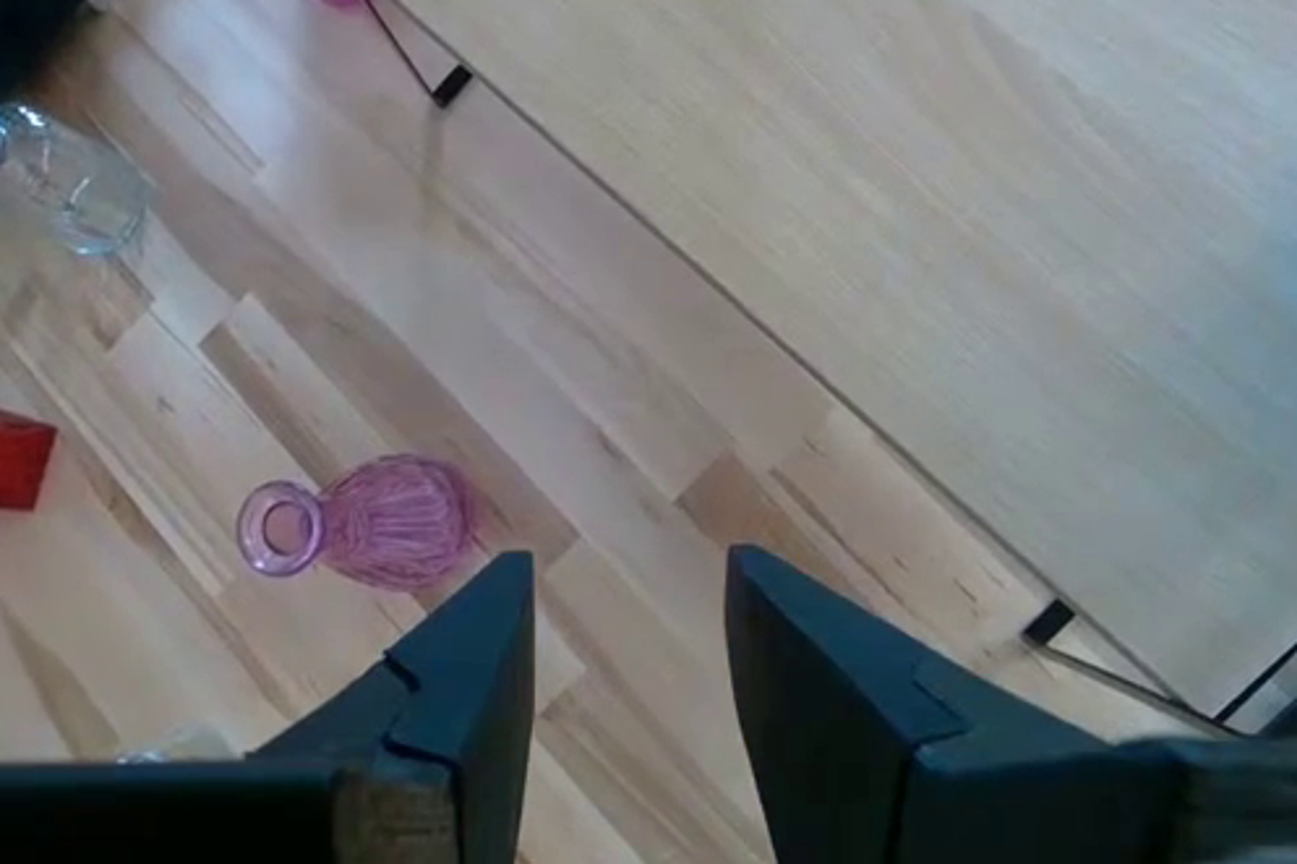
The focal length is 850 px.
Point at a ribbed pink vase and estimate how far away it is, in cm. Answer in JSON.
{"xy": [382, 525], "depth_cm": 35.7}
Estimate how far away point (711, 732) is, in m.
0.41
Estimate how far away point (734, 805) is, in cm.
40.6
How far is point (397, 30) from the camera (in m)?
0.47
